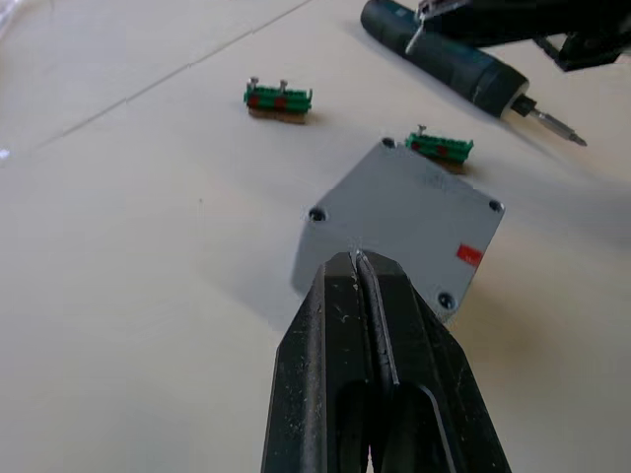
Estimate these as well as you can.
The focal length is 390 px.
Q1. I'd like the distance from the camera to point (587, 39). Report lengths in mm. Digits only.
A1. 170

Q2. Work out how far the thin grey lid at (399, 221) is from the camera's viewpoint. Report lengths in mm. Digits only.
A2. 171

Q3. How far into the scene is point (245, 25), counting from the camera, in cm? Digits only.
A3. 34.5

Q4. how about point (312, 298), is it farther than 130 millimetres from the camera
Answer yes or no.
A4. No.

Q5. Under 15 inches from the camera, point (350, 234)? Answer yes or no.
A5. Yes.

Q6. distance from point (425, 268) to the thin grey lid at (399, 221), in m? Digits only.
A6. 0.025

